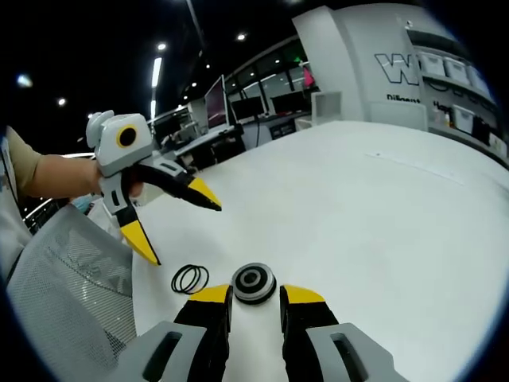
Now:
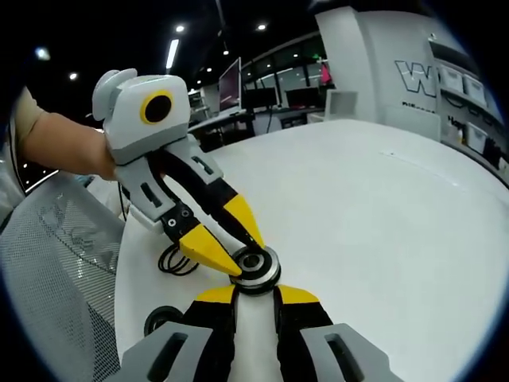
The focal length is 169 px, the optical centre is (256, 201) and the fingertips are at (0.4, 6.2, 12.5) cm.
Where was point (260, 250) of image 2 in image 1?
[257, 267]
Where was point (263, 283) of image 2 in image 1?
[261, 295]
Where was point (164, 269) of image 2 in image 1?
[177, 290]
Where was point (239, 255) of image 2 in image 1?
[240, 273]
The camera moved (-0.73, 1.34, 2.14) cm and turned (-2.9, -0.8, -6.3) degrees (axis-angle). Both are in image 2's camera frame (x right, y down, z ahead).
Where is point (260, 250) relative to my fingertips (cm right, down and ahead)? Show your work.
Same point in image 1: (257, 267)
Lens distortion: small
Without the rotation = (257, 267) rotated by (2.9, 0.8, 6.3) degrees = (253, 257)
Disparity in x = 253 - 260 = -7 px, too small to triangulate
Depth by eye ≈ 13.4 cm
Right of the camera = (x - centre x) · depth / focal length = (260 - 256) · 13.4 / 169 = 0.3 cm
Down from the camera = (y - centre y) · depth / focal length = (250 - 201) · 13.4 / 169 = 3.9 cm
From the fingertips = (right, down, depth) - fingertips = (0.3, 3.9, 13.4) - (0.4, 6.2, 12.5) = (-0.1, -2.3, 0.9) cm
Between the fingers? no
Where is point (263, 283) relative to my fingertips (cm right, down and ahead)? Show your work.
Same point in image 1: (261, 295)
Lens distortion: too large to triangulate
Depth by eye ≈ 11.4 cm
Right of the camera ≈ 0.5 cm
Down from the camera ≈ 6.0 cm
From the fingertips = (right, down, depth) - fingertips = (0.5, 6.0, 11.4) - (0.4, 6.2, 12.5) = (0.1, -0.2, -1.1) cm
Between the fingers? yes
